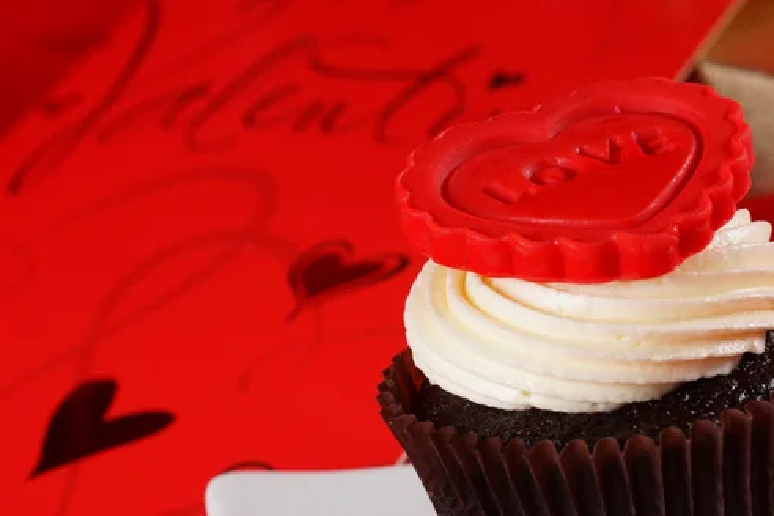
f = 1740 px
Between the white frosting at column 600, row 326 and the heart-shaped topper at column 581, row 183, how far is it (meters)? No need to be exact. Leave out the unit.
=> 0.02
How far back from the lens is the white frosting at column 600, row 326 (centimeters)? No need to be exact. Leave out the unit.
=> 25
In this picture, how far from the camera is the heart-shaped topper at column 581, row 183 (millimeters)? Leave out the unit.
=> 252
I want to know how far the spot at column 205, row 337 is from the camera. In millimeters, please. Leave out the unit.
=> 327
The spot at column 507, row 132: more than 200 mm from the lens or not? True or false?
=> True.
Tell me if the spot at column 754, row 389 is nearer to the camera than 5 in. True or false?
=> False.
